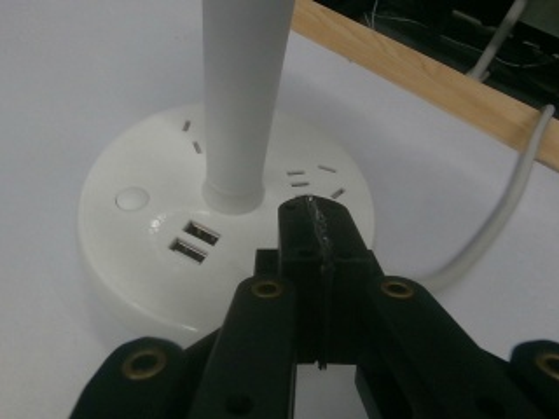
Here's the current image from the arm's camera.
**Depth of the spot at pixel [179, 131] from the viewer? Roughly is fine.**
7 inches

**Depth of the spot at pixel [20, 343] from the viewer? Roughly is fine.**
5 inches

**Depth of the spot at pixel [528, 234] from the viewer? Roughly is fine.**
8 inches

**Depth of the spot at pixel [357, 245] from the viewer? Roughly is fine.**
3 inches

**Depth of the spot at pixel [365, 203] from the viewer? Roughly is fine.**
6 inches

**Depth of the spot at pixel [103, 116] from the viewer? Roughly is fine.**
8 inches

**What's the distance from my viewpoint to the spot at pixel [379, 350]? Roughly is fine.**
3 inches

